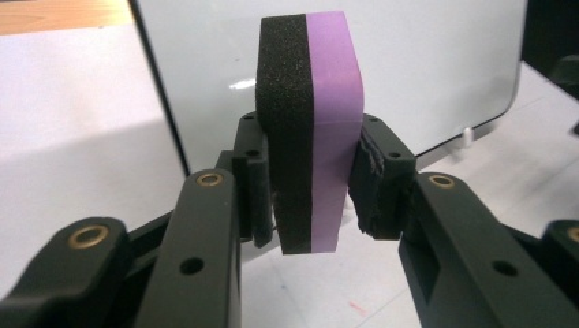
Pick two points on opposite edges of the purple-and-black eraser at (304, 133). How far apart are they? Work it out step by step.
True size ≈ 3.0 cm
Opposite edges: (269, 137), (360, 129)
Size in the image = √((360 - 269)² + (137 - 129)²) = 91 px
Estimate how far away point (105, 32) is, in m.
0.325
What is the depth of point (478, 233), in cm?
6.2
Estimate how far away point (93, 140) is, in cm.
24.9
